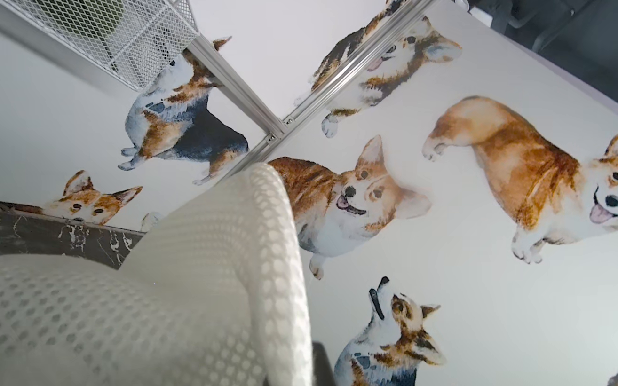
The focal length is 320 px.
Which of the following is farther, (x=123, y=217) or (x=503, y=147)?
(x=123, y=217)

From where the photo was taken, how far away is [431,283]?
65.3 cm

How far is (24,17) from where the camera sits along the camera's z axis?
0.275 meters

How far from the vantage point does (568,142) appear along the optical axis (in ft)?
2.050

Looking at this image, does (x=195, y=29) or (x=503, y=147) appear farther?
(x=503, y=147)

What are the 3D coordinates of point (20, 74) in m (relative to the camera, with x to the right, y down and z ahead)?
(-0.397, -0.152, 0.419)

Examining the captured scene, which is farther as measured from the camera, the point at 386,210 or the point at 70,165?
the point at 386,210

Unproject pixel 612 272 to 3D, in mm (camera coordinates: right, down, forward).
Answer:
(514, 126, 553)

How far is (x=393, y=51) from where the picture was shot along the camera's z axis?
0.805m

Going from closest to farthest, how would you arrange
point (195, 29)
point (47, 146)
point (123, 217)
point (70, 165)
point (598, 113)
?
1. point (195, 29)
2. point (47, 146)
3. point (70, 165)
4. point (598, 113)
5. point (123, 217)

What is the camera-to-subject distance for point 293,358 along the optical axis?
7.3 centimetres

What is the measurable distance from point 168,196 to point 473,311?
714mm

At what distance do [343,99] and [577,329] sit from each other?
0.635m

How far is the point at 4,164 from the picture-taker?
490 mm

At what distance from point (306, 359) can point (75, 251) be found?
2.212 feet

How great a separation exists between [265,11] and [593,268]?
2.363 ft

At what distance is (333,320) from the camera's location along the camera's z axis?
0.706 m

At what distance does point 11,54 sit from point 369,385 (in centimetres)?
78.1

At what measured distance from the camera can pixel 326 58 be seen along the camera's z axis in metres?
0.758

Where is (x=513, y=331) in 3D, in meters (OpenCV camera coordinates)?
(0.367, 0.231, 0.585)

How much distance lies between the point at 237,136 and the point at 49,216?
1.346 feet

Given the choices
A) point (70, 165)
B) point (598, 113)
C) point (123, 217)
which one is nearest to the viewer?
point (70, 165)

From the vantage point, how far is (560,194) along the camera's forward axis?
608mm
